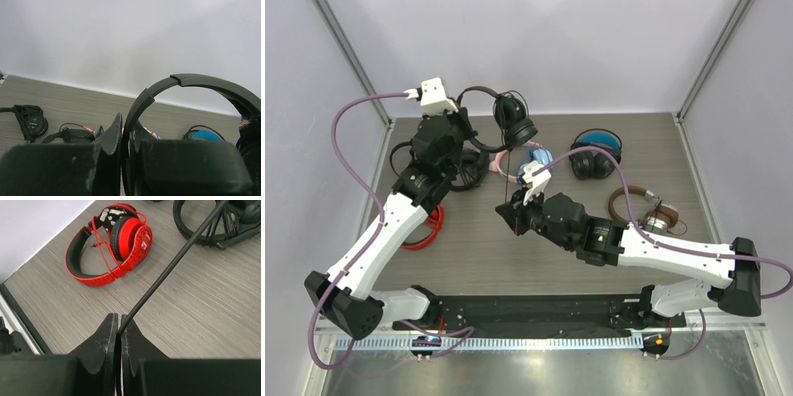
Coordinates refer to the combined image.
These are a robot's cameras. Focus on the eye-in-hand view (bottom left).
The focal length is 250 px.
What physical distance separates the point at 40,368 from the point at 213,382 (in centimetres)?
2.3

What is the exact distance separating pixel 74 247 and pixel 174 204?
232 millimetres

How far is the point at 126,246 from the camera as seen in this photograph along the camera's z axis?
0.463 m

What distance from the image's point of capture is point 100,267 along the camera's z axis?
1.770ft

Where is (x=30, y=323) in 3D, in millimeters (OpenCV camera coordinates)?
(-214, 54, 533)

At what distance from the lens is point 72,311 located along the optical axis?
515 mm

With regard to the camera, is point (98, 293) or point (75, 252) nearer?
point (98, 293)

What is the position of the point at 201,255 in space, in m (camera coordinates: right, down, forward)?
(0.137, -0.081, 0.486)

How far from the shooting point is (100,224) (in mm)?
551

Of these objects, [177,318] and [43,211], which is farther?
[43,211]

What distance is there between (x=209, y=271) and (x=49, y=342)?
34.0 centimetres

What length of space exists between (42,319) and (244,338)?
38.8 cm

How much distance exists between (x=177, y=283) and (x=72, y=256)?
0.234 metres

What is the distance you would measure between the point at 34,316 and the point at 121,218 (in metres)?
0.279

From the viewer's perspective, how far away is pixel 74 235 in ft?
2.016

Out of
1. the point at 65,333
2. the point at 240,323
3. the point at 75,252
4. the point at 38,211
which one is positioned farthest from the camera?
the point at 38,211

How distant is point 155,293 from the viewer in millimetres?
479

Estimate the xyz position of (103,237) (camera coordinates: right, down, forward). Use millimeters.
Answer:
(-63, -139, 572)

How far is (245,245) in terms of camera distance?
469mm

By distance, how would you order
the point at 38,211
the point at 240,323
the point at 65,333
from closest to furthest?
1. the point at 240,323
2. the point at 65,333
3. the point at 38,211

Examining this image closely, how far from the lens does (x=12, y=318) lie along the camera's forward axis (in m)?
0.547

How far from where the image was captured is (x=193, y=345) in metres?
0.417

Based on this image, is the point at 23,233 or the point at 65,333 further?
the point at 23,233
